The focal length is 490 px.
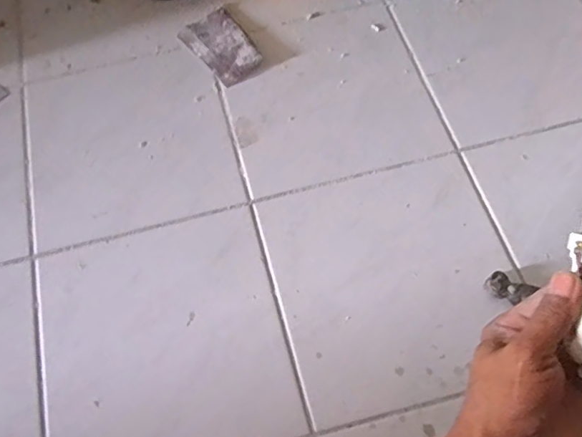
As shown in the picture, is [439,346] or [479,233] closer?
[439,346]

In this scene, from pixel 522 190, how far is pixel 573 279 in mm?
374

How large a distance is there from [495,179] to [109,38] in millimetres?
632

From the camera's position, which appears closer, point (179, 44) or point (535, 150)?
point (535, 150)

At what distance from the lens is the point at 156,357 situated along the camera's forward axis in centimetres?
58.8

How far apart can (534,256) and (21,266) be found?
66.7 cm

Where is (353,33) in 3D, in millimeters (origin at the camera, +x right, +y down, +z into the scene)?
(99, -295, 788)

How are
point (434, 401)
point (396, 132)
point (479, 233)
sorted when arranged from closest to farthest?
point (434, 401)
point (479, 233)
point (396, 132)

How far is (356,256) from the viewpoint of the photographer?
0.642 meters

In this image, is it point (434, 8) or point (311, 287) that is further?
point (434, 8)

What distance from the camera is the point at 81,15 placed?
31.97 inches

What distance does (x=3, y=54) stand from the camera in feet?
2.567

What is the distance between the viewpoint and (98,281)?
2.040 feet

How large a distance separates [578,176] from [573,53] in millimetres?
221

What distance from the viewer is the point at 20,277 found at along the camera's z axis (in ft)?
2.053

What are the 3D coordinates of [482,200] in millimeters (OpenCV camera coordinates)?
(256, -24, 676)

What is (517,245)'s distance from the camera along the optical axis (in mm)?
649

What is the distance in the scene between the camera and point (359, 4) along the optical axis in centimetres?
81.1

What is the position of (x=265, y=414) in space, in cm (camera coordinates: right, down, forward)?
(-2.9, 22.7, 56.6)

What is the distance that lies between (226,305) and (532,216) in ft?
1.371

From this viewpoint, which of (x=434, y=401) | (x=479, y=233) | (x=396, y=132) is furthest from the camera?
(x=396, y=132)

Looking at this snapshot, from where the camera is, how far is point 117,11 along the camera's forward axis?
32.13 inches

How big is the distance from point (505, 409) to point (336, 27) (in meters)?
0.640
